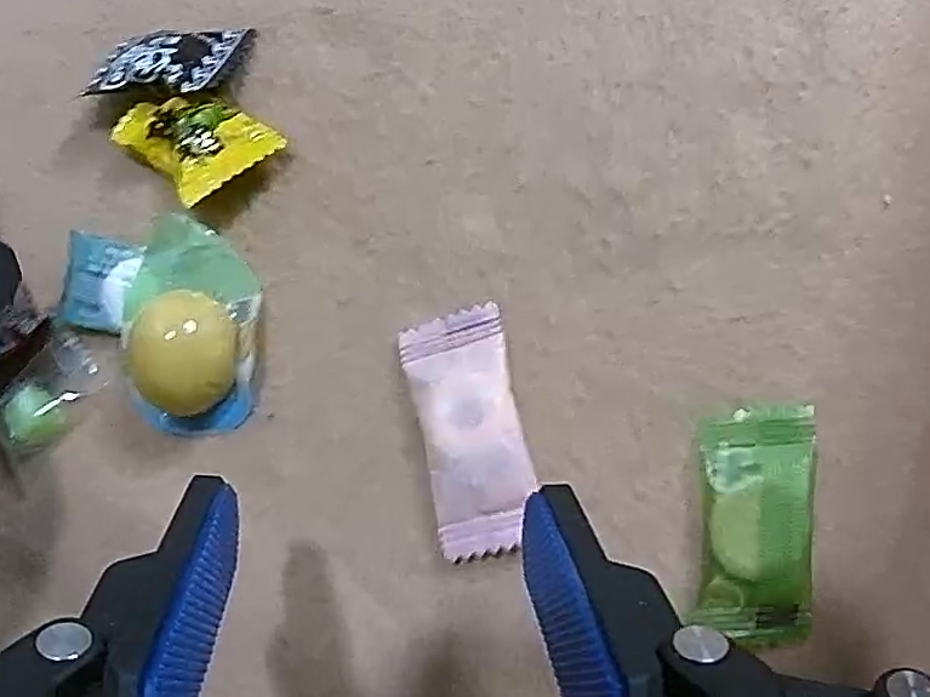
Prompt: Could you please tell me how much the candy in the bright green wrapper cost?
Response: I'm sorry, but the price can't be told from the photo.

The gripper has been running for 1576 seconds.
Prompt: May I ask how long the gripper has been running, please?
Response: It has been running for 1576 seconds.

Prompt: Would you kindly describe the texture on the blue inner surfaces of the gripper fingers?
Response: They are covered with fine parallel ridges.

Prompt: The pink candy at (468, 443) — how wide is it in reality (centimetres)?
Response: 2.0

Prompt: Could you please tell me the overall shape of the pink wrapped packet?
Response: It is a long, narrow rectangle.

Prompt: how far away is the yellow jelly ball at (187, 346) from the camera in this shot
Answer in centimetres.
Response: 15.4

